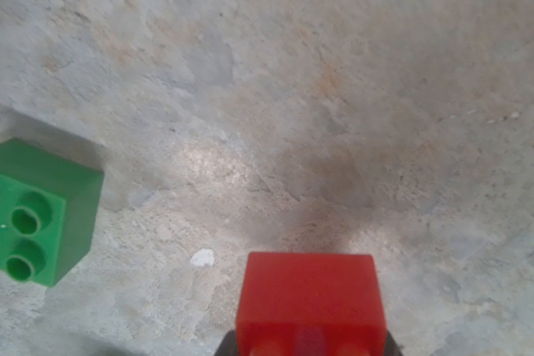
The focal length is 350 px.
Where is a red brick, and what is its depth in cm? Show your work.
Pixel: (310, 316)
Opposite edges: (237, 345), (383, 345)
Span in pixels = 383 - 237 = 146 px
True span ≈ 3.2 cm
Depth = focal length · true span / span in pixels = 350 · 3.2 / 146 = 7.7 cm
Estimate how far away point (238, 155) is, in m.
0.12
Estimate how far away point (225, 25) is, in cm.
10.6
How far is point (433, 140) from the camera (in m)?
0.11
